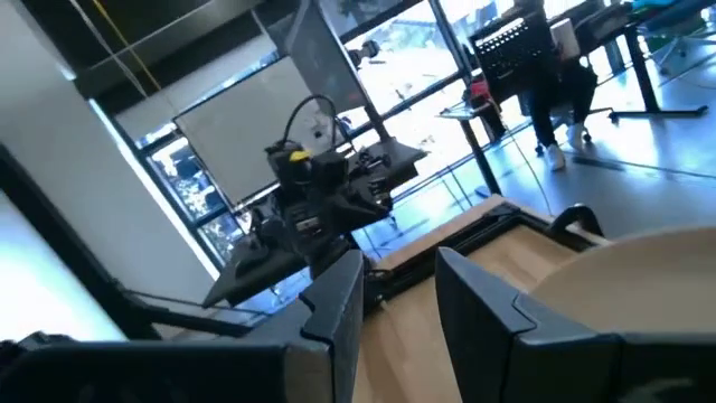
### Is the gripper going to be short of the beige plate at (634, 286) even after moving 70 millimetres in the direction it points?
yes

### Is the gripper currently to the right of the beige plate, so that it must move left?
no

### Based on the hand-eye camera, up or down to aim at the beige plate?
down

